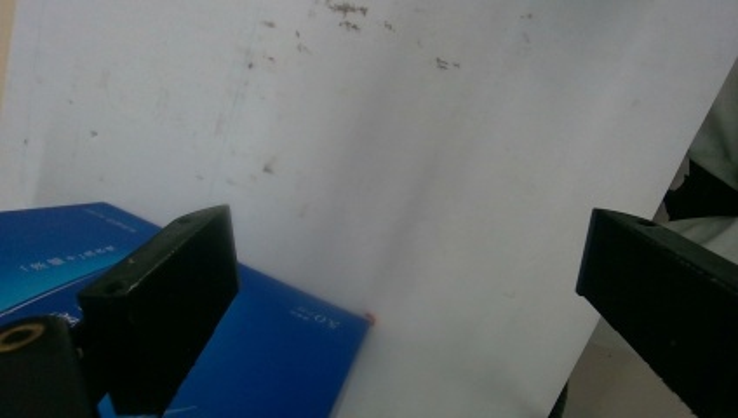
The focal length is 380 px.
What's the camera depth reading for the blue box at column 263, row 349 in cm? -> 21.6 cm
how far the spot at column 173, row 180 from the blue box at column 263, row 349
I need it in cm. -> 16.3 cm
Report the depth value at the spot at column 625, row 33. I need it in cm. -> 23.0 cm
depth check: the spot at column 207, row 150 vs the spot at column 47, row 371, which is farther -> the spot at column 207, row 150
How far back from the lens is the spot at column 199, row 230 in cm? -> 8.0 cm
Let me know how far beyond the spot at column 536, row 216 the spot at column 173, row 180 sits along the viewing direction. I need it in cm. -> 4.5 cm
